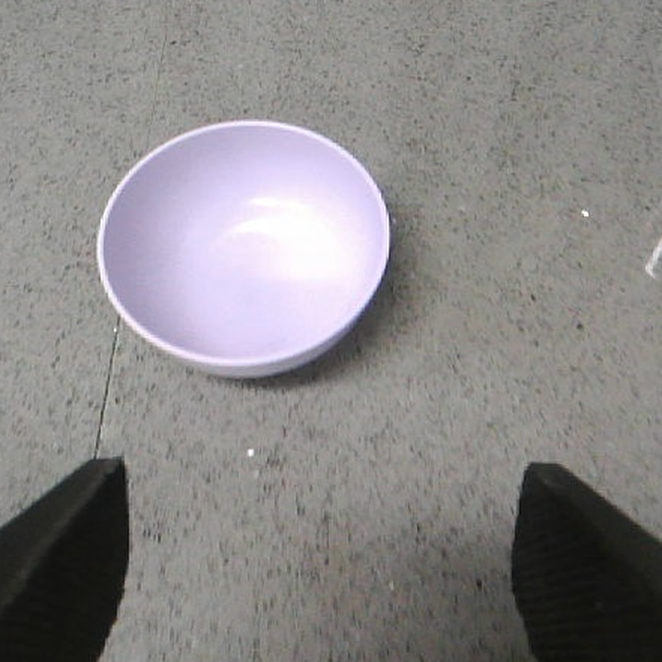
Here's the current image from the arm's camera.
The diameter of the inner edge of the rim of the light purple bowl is 126 mm.
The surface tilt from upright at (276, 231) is 65°.
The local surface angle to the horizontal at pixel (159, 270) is 50°.
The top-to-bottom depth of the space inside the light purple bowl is 48 mm.
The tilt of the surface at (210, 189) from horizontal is 56°.
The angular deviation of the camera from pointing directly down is 28°.
